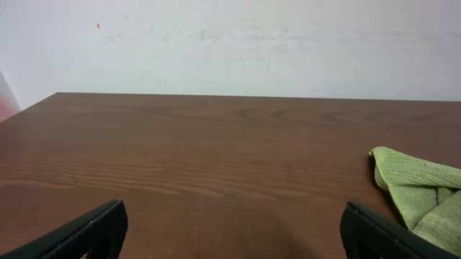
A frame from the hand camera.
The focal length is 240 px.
Give the depth of the cloth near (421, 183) relative to the camera. Give it in centimeters.
=> Depth: 33.6 cm.
Is the cloth left or right of the robot hand?
=> Pretty sure it's right.
